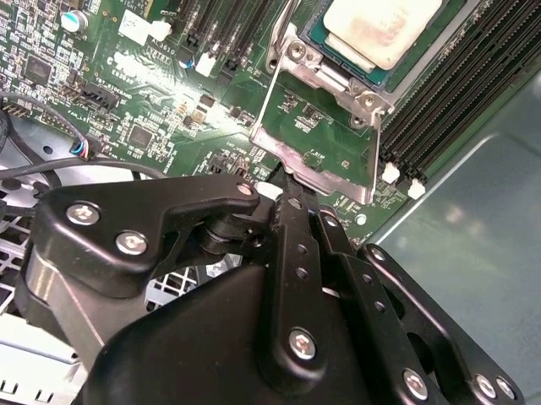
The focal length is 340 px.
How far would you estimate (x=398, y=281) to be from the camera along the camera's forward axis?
10.8 cm

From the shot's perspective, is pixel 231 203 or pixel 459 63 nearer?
pixel 231 203

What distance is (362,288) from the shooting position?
0.088 metres

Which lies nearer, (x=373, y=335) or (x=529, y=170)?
(x=373, y=335)

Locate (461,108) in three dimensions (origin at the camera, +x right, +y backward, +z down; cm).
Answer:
(10.4, -18.1, -5.0)

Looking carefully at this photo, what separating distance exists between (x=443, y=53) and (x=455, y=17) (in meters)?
0.016

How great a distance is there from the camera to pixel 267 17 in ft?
0.518

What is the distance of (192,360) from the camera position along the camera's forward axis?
5.6 cm

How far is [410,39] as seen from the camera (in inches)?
6.17

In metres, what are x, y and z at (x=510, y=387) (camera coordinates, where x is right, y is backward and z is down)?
(0.061, -0.083, 0.047)

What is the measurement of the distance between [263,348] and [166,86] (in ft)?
0.504

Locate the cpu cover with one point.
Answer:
[325, 176]

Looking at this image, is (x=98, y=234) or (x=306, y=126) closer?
(x=98, y=234)

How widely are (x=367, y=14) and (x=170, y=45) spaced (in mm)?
95

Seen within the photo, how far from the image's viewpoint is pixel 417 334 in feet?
0.326

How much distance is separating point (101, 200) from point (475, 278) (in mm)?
227

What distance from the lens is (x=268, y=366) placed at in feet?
0.194

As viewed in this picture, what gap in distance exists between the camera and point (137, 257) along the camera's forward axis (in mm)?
67
